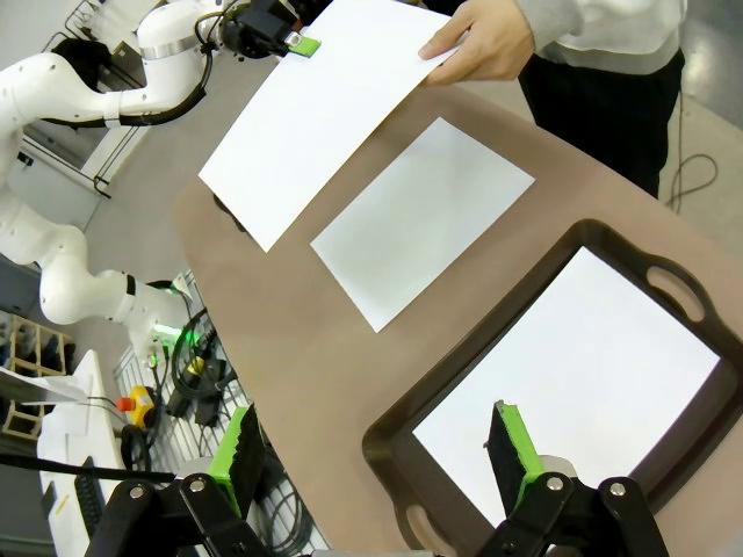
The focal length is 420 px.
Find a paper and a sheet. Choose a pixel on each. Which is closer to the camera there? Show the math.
Paper: pixel (599, 370), depth ≈ 39.6 cm
Sheet: pixel (447, 186), depth ≈ 58.3 cm
Comparison: 39.6 < 58.3
Closer to the camera: paper
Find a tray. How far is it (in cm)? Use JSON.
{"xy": [411, 476], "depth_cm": 45.4}
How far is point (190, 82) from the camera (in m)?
0.551
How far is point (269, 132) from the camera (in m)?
0.452
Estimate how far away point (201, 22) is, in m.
0.483
